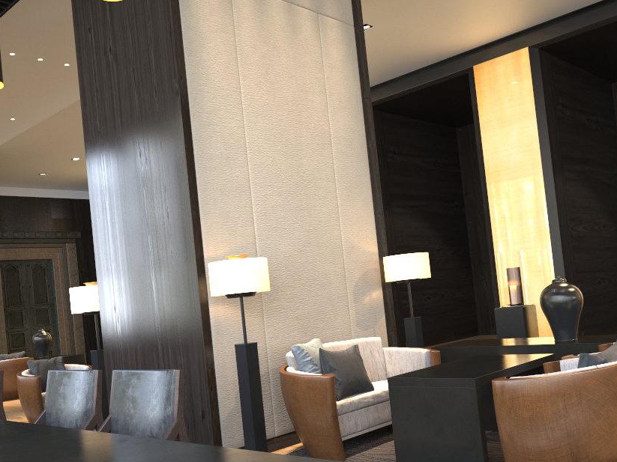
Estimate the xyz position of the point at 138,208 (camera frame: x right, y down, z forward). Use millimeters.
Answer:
(-1214, -159, 4727)

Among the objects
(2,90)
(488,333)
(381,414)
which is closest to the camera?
(381,414)

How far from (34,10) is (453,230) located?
850 centimetres

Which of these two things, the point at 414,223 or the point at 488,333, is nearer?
the point at 414,223

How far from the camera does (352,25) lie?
19.6 feet

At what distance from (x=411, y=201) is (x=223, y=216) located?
7.73 metres

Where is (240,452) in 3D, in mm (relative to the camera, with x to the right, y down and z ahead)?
(-153, 498, 1458)

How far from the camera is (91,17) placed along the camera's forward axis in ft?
16.9

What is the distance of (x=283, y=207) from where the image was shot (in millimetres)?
4989

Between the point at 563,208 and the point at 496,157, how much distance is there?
3.84 feet

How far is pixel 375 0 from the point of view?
7890 millimetres

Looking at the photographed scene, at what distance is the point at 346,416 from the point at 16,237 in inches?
520

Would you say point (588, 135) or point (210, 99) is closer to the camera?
point (210, 99)

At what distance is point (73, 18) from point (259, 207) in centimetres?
219

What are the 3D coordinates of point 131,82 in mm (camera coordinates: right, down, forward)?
(-1259, -1052, 4777)

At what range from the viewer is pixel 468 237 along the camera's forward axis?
13.2 metres

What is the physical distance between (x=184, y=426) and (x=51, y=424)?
96 centimetres

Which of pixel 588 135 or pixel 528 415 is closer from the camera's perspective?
pixel 528 415

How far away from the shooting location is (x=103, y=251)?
5.06 m

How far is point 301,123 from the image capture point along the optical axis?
5286 mm

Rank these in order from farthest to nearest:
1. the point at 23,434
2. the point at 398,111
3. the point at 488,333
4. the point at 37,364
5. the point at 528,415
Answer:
the point at 488,333
the point at 398,111
the point at 37,364
the point at 528,415
the point at 23,434

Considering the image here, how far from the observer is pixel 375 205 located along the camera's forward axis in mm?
5850

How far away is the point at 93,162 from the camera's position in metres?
5.15
